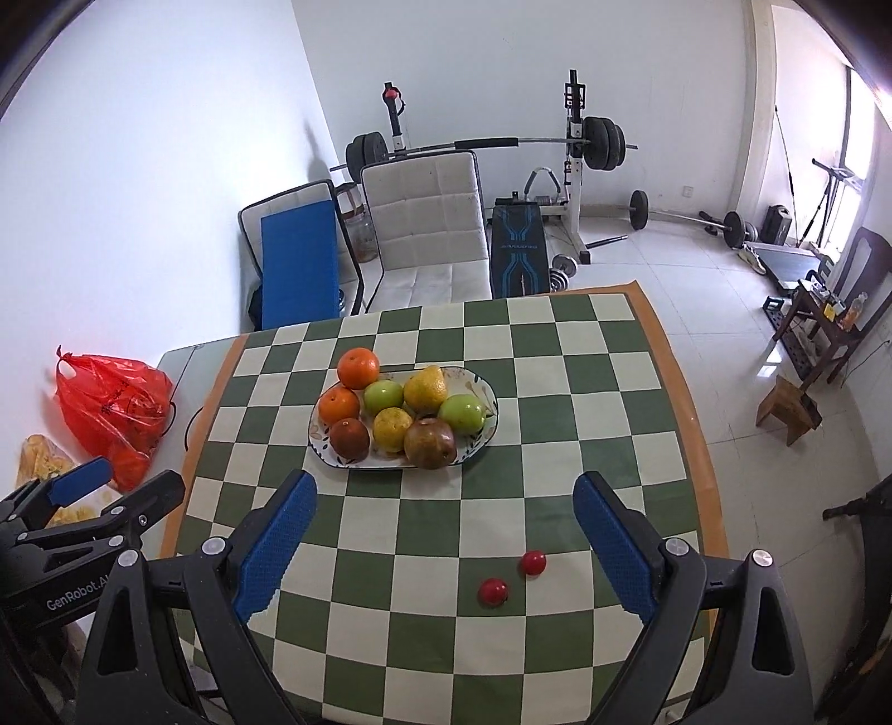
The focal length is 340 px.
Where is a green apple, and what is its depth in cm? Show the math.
Pixel: (463, 411)
Opposite edges: (448, 398), (480, 429)
Size in pixels = √((480 - 448)² + (429 - 398)²) = 45 px
True size ≈ 5.7 cm
Depth = focal length · true size / size in pixels = 340 · 5.7 / 45 = 43.1 cm
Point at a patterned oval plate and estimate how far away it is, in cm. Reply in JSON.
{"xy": [460, 378], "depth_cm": 50.1}
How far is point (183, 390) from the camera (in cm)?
62.5
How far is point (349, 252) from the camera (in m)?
1.178
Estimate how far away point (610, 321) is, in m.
0.550
